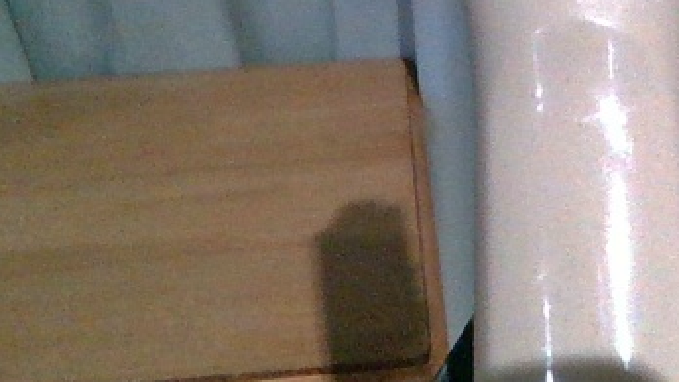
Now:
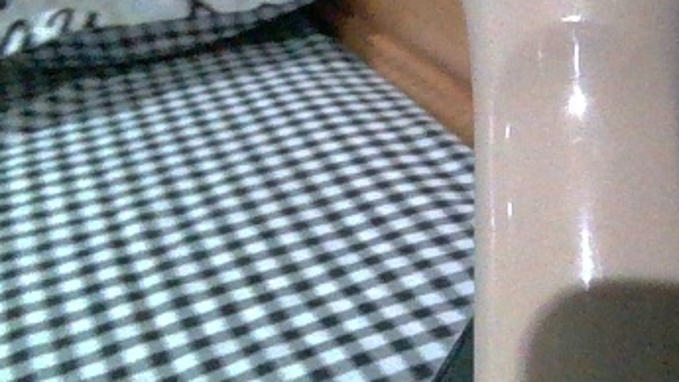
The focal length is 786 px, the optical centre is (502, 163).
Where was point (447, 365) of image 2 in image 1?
on the gripper
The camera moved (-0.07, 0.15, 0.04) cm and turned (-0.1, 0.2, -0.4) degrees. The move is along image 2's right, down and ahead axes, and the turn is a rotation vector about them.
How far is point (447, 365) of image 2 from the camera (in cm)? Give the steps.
Same point in image 1: it moves with the camera, so can't triangulate
Depth ≈ 8.7 cm
